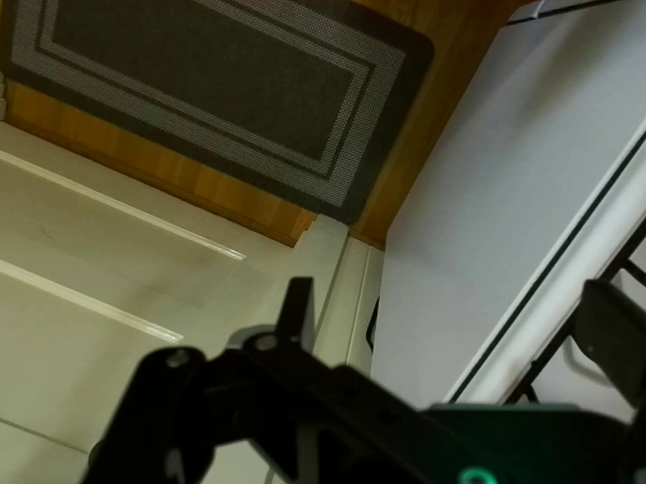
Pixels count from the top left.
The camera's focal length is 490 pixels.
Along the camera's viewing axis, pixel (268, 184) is 1.4 m out.
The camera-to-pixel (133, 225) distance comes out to 1.2 m.
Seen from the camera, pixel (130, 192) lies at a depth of 1.4 m.
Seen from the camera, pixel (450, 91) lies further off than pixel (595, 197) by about 0.9 m.
